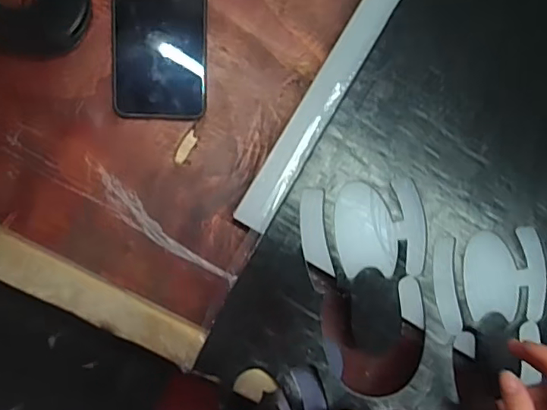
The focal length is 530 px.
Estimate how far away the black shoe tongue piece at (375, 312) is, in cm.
46.2
